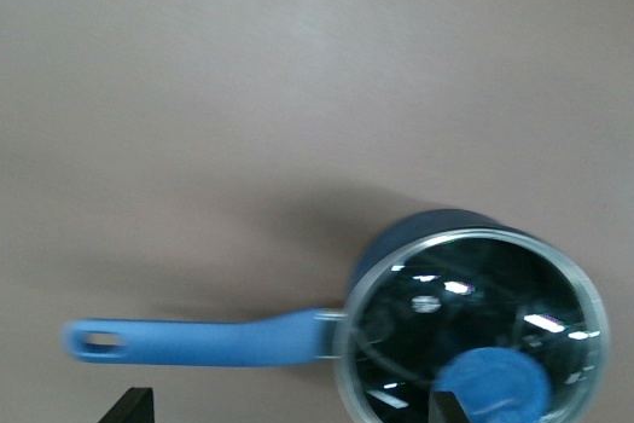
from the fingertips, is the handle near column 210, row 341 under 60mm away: nope
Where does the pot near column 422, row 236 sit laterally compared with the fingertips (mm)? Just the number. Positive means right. 73
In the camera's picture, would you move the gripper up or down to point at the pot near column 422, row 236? up
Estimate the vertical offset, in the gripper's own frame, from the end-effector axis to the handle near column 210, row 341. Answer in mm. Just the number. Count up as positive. -25
